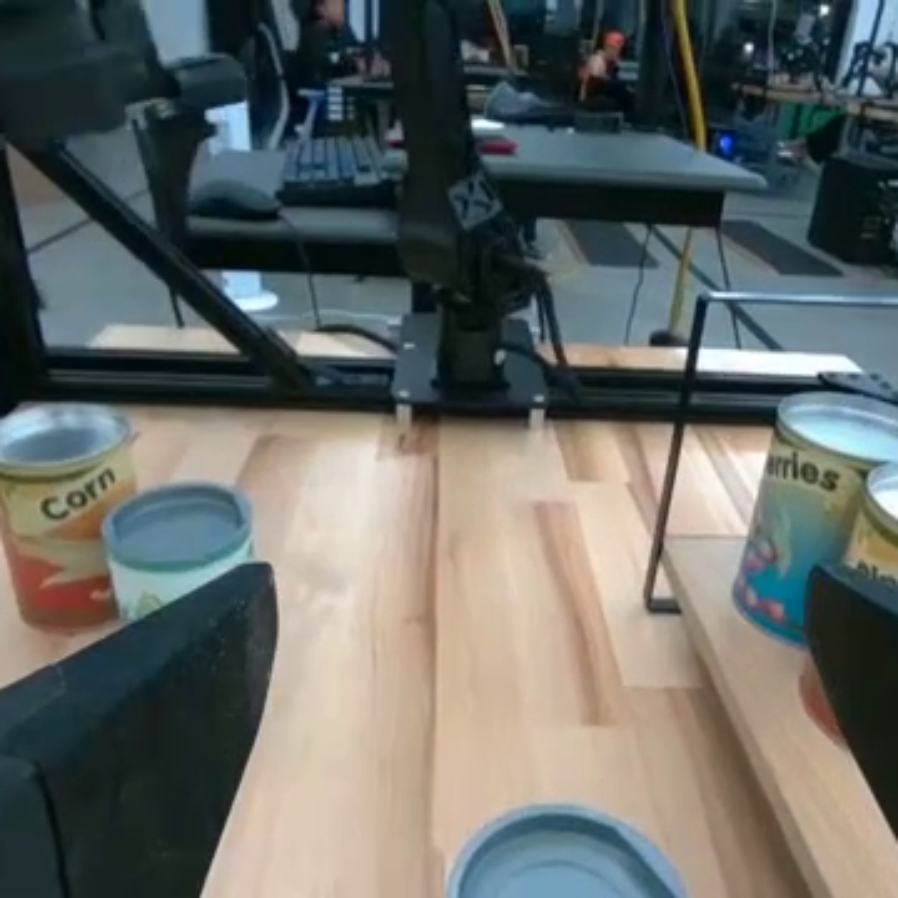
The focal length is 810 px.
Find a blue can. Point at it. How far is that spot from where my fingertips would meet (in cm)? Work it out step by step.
Where the fingertips would meet: at (556, 589), depth ≈ 10.9 cm
Blue can: at (841, 435), depth ≈ 33.5 cm
Forward = object depth - fingertip depth = 33.5 - 10.9 = 22.6 cm
Right of the fingertips ≈ 14.1 cm
Down from the fingertips ≈ -2.5 cm
Distance = sqrt(forward^2 + right^2 + down^2) = sqrt(22.6^2 + 14.1^2 + (-2.5)^2) = 26.8 cm
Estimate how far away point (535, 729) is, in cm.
37.4
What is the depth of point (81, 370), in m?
0.677
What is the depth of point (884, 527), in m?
0.279
